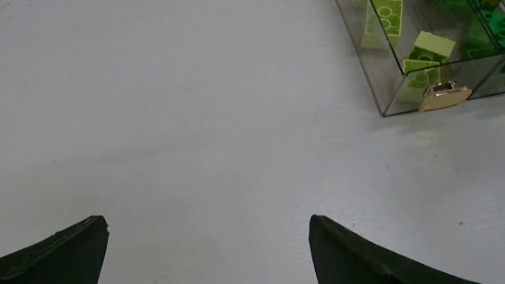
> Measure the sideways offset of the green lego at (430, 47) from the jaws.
199 millimetres right.
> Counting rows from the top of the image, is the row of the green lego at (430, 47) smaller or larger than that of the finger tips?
Smaller.
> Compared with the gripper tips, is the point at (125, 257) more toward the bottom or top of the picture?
Bottom.
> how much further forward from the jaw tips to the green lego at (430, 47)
218 millimetres.
